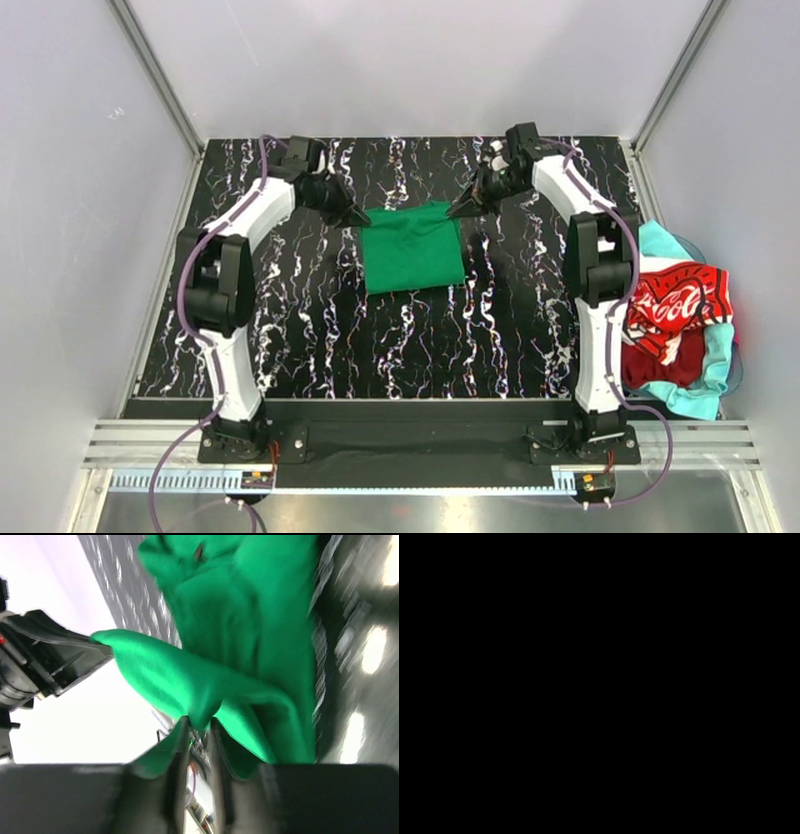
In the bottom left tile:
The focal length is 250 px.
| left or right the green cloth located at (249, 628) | Right. |
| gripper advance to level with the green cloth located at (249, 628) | 7.5 cm. |
